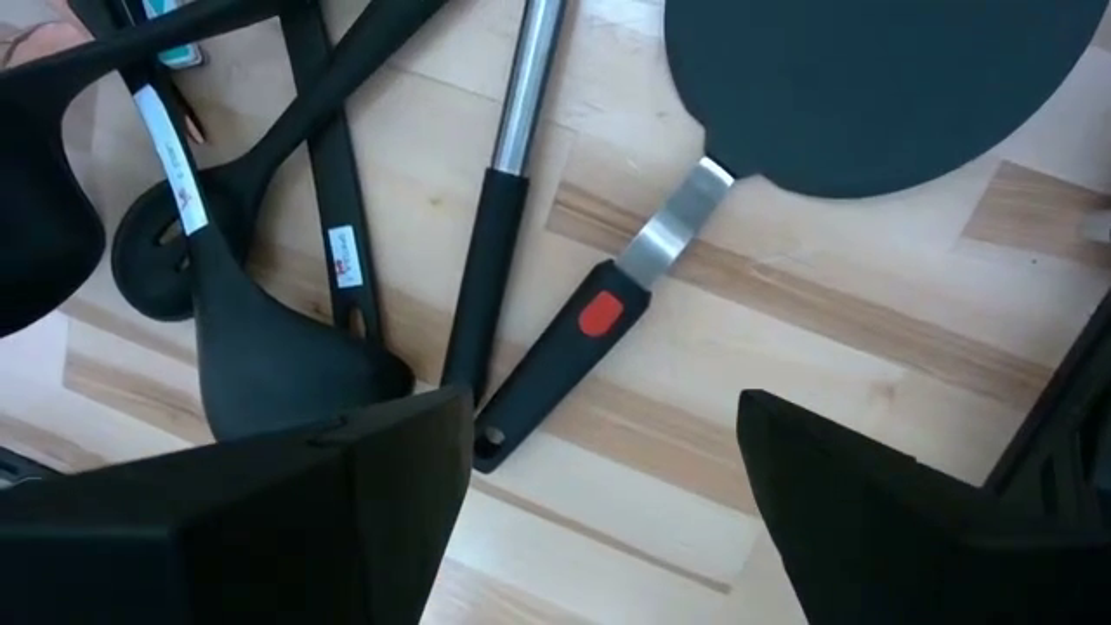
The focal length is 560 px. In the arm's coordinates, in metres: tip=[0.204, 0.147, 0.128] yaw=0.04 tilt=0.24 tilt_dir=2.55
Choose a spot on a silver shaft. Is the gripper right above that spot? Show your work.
Silver shaft: at (677, 223)
Spot straight below the gripper: (643, 297)
Gap right in the image: about 0.012 m
Gap up in the image: about 0.030 m
Image right, in the arm's axes = (cos(yaw), sin(yaw)) = (cos(0.04), sin(0.04)) = (0.999, 0.040)
Image up, in the arm's axes = (-sin(yaw), cos(yaw)) = (-0.040, 0.999)
Move = gap right * image right + gap up * image up = 0.012 * (0.999, 0.040) + 0.030 * (-0.040, 0.999) = (0.011, 0.030) m
Goal = tip + move = (0.204, 0.147) + (0.011, 0.030) = (0.215, 0.177) m
Length of the move = sqrt(0.011^2 + 0.030^2) = 0.032 m
Lined up (within 0.02 m)? 0.032 >= 0.02, so no
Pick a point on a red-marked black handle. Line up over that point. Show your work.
Red-marked black handle: at (608, 304)
Spot straight below the gripper: (643, 297)
Gap right in the image: about -0.014 m
Gap up in the image: about -0.002 m
Image right, in the arm's axes = (cos(yaw), sin(yaw)) = (cos(0.04), sin(0.04)) = (0.999, 0.040)
Image up, in the arm's axes = (-sin(yaw), cos(yaw)) = (-0.040, 0.999)
Move = gap right * image right + gap up * image up = -0.014 * (0.999, 0.040) + (-0.002) * (-0.040, 0.999) = (-0.014, -0.003) m
Goal = tip + move = (0.204, 0.147) + (-0.014, -0.003) = (0.190, 0.144) m
Length of the move = sqrt((-0.014)^2 + (-0.003)^2) = 0.014 m
Lined up already (within 0.02 m)? 0.014 < 0.02, so yes
